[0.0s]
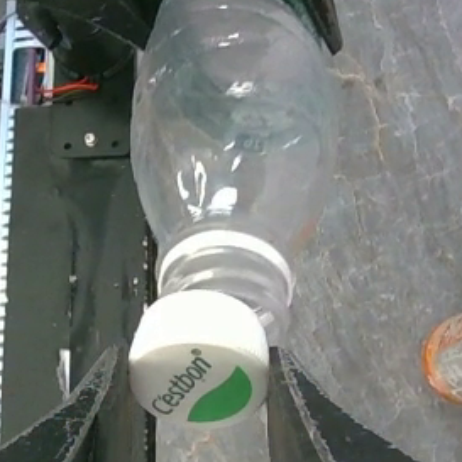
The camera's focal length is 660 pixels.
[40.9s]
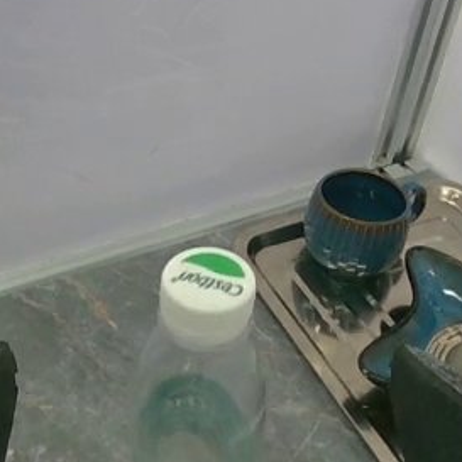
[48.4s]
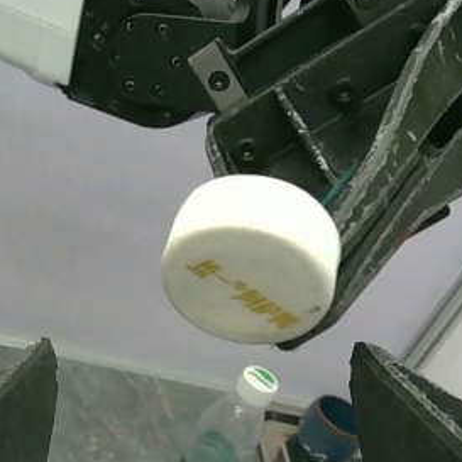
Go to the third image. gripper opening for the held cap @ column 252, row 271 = 27mm
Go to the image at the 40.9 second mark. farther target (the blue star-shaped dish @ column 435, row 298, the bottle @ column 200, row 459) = the blue star-shaped dish
